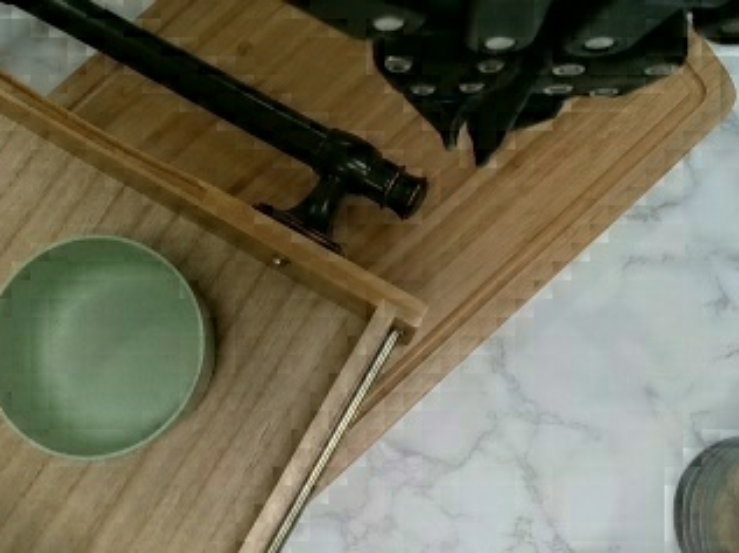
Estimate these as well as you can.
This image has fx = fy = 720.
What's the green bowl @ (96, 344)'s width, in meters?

Maybe 0.115 m.

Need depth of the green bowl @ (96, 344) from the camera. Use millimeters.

I'd say 415 mm.

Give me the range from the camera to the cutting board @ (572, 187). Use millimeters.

I'd say 430 mm.

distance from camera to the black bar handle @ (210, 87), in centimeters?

The depth is 37.0 cm.

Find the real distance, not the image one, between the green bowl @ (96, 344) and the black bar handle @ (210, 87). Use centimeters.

Close to 16.1 cm.

